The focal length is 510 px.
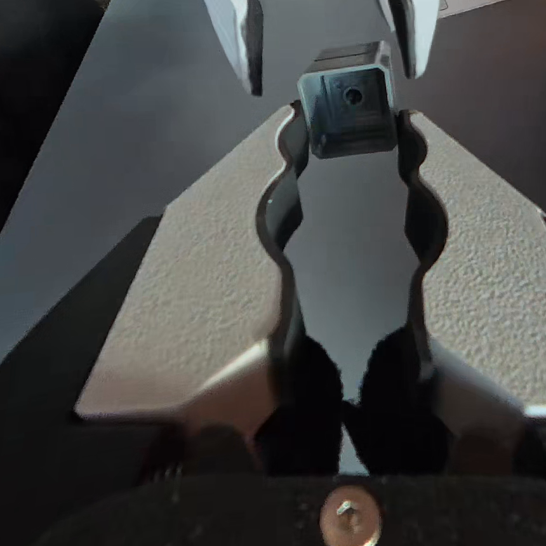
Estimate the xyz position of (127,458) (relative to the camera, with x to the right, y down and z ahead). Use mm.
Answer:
(-15, 19, 68)

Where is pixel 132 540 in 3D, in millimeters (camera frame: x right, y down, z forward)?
(-12, 24, 57)

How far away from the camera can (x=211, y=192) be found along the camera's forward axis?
0.337 ft

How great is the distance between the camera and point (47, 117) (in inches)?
11.18

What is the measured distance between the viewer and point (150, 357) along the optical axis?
77 millimetres

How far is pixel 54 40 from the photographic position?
0.281m

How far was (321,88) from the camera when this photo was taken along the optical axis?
12.7 centimetres

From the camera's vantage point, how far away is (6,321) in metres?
0.259

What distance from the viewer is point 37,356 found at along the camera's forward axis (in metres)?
0.080

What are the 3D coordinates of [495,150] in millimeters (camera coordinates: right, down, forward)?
(108, -60, 228)

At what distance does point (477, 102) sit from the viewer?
0.233m

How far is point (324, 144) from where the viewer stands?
5.36 inches
